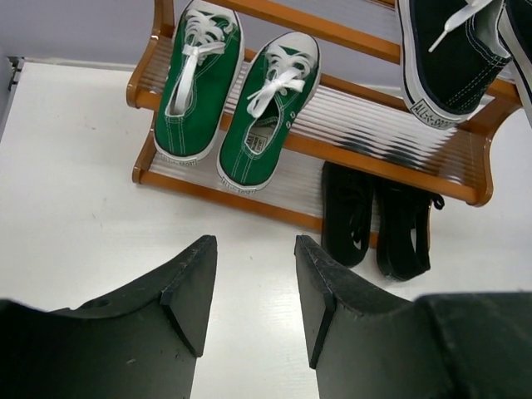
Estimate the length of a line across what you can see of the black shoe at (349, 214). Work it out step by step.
Actual size ≈ 7.1 cm
Edges: (323, 214), (371, 214)
Size in pixels = 371 − 323 = 48 px
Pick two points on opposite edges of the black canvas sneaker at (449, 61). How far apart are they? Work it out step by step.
Actual size ≈ 8.9 cm
Edges: (401, 66), (510, 57)
Size in pixels = √((510 − 401)² + (66 − 57)²) = 109 px
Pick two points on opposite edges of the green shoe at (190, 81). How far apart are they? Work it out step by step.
Actual size ≈ 7.4 cm
Edges: (168, 77), (229, 90)
Size in pixels = √((229 − 168)² + (90 − 77)²) = 62 px
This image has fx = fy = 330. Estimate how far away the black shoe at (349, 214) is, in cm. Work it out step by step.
Depth = focal length × actual size / size in pixels = 330 × 7.1 / 48 = 48.8 cm
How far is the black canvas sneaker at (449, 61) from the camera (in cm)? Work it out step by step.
Depth = focal length × actual size / size in pixels = 330 × 8.9 / 109 = 26.9 cm
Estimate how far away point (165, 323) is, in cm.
7.2
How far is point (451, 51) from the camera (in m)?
0.25
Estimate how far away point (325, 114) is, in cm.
46.8
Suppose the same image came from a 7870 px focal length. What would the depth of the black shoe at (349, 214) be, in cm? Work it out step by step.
Depth = focal length × actual size / size in pixels = 7870 × 7.1 / 48 = 1164.1 cm
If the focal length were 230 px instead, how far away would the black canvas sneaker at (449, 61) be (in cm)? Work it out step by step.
Depth = focal length × actual size / size in pixels = 230 × 8.9 / 109 = 18.8 cm
